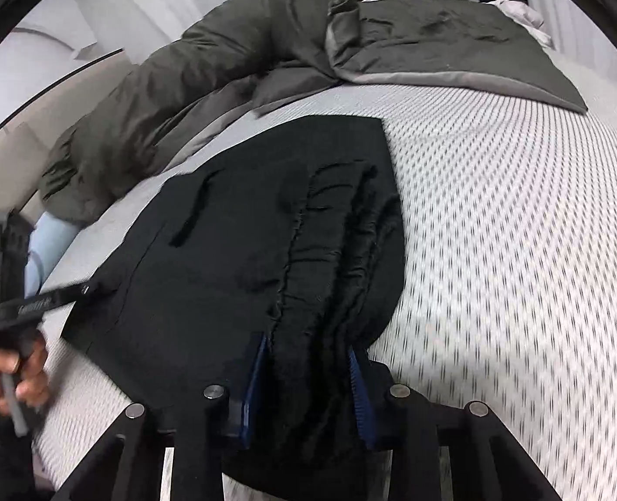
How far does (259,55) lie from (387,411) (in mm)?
773

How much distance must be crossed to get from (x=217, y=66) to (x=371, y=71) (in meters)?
0.406

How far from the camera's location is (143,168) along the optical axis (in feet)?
1.983

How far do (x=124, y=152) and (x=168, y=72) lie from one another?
245mm

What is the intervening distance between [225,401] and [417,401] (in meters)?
0.056

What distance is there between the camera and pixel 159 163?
602 millimetres

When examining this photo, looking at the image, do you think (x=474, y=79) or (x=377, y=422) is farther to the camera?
(x=474, y=79)

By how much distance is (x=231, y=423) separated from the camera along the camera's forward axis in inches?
2.33

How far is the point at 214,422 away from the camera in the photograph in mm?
58

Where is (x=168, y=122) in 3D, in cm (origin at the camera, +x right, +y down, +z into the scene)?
(-35.6, -34.1, 56.5)

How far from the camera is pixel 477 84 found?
303mm

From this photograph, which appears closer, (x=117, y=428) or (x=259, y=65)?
(x=117, y=428)

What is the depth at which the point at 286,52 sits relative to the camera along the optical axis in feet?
1.767

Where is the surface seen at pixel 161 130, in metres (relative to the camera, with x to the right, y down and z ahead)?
(-0.374, -0.321, 0.566)

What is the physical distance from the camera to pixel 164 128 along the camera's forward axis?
568 mm

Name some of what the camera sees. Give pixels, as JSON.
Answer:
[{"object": "gathered elastic waistband", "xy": [337, 254]}]

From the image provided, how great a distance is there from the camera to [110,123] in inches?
20.64

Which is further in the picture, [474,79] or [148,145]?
[148,145]
